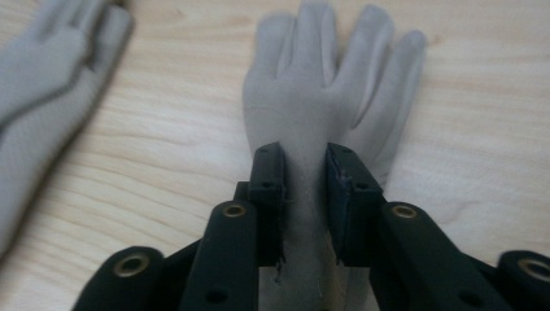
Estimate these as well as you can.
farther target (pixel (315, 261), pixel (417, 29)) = pixel (417, 29)
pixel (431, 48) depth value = 16.1 cm
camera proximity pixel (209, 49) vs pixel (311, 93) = pixel (311, 93)
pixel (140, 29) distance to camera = 19.5 cm
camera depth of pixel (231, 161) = 14.5 cm
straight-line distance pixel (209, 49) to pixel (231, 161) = 8.1 cm
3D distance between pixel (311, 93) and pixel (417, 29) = 7.9 cm
